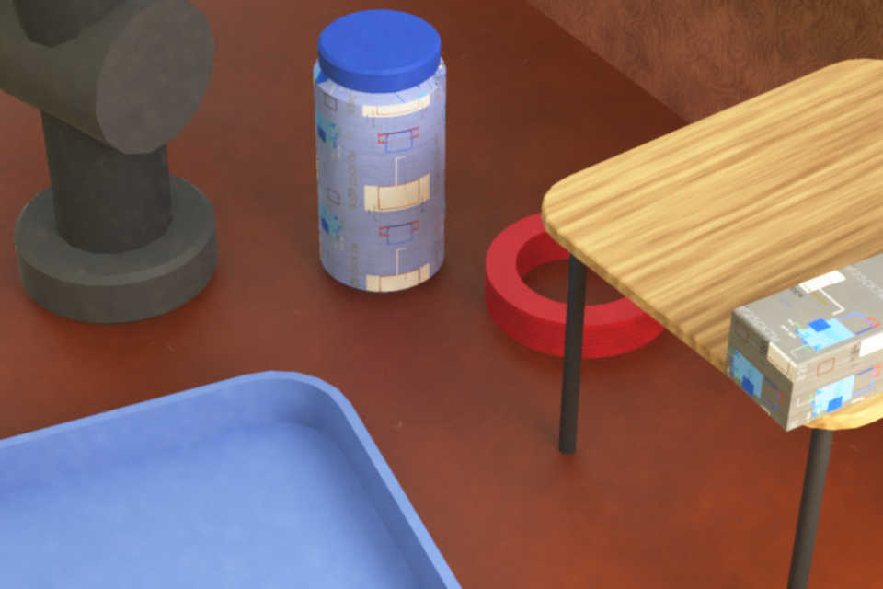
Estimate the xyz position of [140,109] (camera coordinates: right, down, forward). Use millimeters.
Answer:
(-162, -99, 1090)

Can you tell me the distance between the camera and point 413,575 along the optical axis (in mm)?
1006

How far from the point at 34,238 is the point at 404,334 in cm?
22.0

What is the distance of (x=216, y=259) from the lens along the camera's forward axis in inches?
47.28

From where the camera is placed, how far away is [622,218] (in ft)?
3.193

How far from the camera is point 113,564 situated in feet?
3.317

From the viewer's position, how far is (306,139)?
1.315 meters

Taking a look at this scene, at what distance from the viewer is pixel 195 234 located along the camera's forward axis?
1.174 m

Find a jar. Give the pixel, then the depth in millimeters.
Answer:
(380, 150), 1119 millimeters

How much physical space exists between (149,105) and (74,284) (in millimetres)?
119

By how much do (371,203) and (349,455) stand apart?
0.511 feet

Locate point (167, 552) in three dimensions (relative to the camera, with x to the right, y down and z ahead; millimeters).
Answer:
(-137, 129, 1018)

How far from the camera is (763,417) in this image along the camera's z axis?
3.625 ft

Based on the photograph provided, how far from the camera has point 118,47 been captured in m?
1.056

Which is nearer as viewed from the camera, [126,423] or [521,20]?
[126,423]

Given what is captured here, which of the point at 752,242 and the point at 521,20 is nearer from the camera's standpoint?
the point at 752,242

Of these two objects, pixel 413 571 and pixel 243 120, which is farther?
pixel 243 120

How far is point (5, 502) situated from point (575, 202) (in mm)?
332
